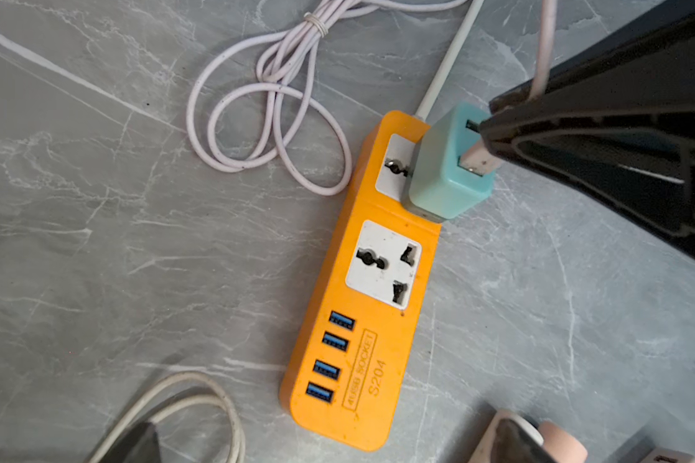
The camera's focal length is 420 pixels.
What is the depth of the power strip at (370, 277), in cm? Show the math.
Real span ≈ 5.2 cm
Edge pixels: (324, 262), (424, 295)
Span in the image = √((424 - 324)² + (295 - 262)²) = 105 px
Depth = focal length · real span / span in the image = 420 · 5.2 / 105 = 20.8 cm
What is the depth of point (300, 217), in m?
0.24
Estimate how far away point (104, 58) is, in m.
0.23
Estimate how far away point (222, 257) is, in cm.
22.1
